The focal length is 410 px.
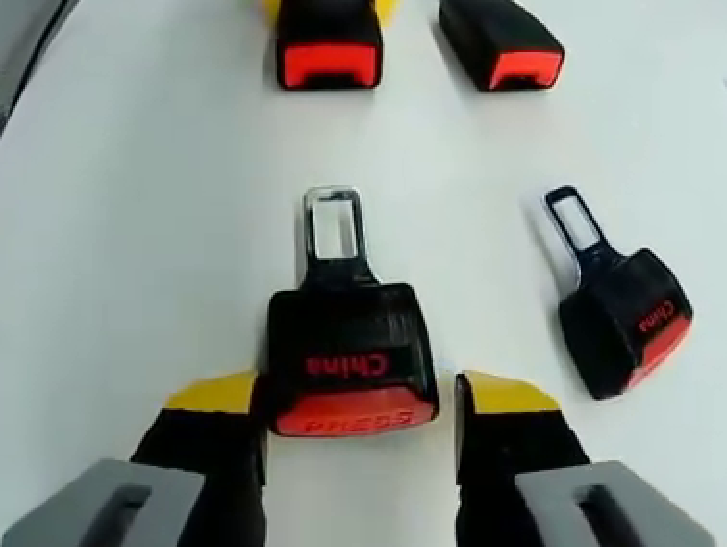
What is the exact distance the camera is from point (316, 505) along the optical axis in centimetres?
11.8

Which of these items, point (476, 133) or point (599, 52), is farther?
point (599, 52)

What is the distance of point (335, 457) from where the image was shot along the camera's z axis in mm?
125

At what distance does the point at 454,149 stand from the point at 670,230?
0.429 ft

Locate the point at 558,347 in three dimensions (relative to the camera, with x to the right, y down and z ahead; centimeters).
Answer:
(7.6, 3.1, 14.7)

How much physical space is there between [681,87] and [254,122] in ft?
1.091

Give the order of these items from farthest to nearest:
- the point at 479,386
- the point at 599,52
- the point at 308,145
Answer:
the point at 599,52 → the point at 308,145 → the point at 479,386

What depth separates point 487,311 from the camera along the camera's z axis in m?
0.150

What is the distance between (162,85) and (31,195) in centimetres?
9.0

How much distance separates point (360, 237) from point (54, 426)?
140mm

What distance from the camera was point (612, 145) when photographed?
194mm

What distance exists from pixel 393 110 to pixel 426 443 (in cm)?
14.6

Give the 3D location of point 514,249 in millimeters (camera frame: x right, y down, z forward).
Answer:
(63, -9, 162)

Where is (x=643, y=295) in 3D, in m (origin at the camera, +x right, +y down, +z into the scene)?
(0.106, 0.013, 0.129)

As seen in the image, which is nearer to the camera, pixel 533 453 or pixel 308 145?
pixel 533 453

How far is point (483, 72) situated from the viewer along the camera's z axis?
181 millimetres

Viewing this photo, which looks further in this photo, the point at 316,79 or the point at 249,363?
the point at 316,79

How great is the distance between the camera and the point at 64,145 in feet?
0.520

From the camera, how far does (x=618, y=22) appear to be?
10.24 inches

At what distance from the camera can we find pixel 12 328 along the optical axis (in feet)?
0.402

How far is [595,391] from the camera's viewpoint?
5.40 inches

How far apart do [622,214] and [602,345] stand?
0.270ft

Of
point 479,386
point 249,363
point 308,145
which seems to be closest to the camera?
point 479,386
